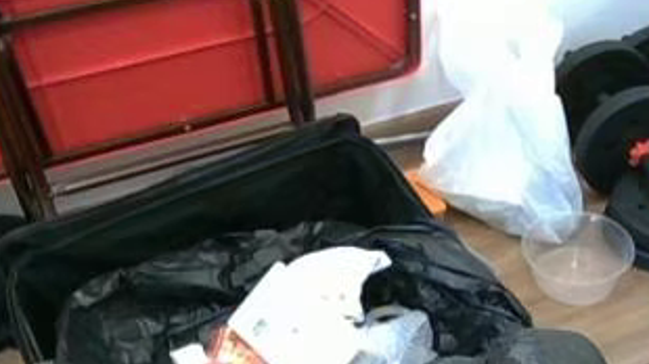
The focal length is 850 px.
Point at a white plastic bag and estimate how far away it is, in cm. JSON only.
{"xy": [501, 155], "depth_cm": 139.4}
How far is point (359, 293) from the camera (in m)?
0.998
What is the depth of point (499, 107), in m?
1.378
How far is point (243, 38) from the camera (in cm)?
126.7
